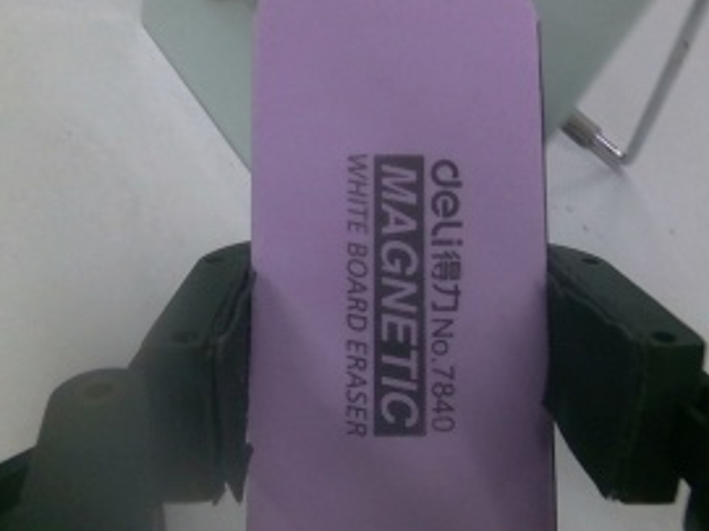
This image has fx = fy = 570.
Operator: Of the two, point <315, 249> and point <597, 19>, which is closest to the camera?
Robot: point <315, 249>
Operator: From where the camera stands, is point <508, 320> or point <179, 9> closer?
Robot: point <508, 320>
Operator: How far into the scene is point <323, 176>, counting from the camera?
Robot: 8.6 centimetres
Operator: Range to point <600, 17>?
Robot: 12.0 centimetres
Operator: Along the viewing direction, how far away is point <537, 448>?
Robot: 8.6 centimetres
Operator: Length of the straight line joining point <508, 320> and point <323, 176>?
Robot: 3.5 centimetres
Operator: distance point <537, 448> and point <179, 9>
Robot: 24.4 centimetres
